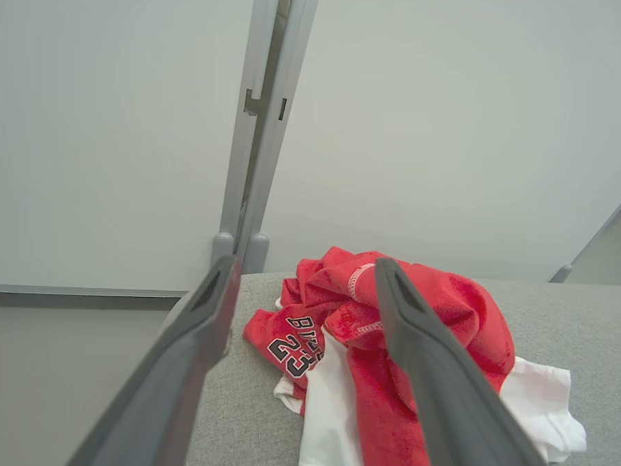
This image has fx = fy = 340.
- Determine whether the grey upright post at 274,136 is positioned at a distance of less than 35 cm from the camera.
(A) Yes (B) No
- B
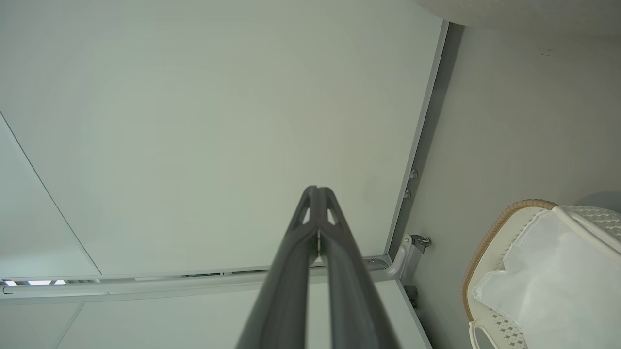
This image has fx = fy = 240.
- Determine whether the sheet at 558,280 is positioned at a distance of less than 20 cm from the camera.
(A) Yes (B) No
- B
